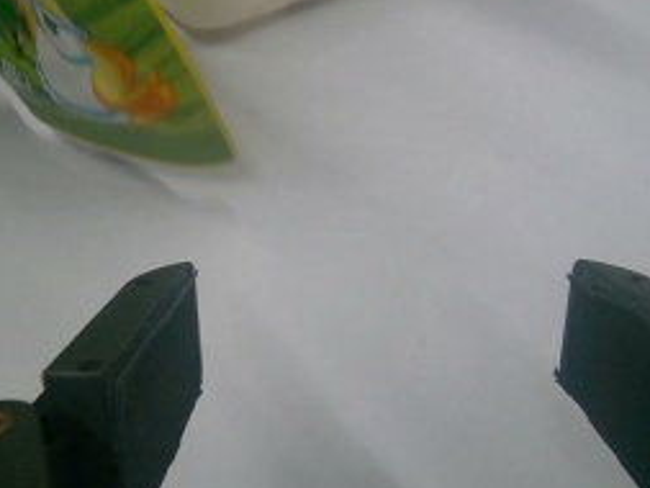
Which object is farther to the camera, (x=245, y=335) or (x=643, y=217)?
(x=643, y=217)

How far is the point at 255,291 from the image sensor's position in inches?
7.38

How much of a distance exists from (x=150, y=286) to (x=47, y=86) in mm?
150

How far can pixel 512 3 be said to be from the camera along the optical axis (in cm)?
30.6

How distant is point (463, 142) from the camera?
232 millimetres

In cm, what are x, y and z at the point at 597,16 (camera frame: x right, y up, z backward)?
(14.3, 11.9, -29.2)

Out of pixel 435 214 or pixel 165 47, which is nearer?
pixel 165 47

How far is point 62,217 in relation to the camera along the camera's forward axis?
0.216 meters

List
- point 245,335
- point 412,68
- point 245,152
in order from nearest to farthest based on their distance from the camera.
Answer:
point 245,335
point 245,152
point 412,68

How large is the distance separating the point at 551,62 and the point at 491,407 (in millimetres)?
184

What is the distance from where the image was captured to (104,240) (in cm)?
20.7

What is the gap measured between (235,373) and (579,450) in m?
0.098

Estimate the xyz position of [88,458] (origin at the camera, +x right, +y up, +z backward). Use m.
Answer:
(-0.029, -0.026, -0.068)

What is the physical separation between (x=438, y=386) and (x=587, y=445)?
0.042 m

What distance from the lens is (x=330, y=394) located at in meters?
0.161

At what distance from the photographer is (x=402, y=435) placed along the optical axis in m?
0.152

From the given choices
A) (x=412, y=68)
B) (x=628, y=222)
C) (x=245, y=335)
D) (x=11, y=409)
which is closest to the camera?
(x=11, y=409)

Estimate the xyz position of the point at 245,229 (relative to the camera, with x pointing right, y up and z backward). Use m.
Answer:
(-0.029, 0.005, -0.206)

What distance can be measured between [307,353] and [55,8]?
0.135 m

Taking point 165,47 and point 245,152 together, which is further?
point 245,152

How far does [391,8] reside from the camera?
12.21 inches

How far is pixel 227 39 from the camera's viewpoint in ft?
0.974

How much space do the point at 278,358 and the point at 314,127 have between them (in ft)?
0.373
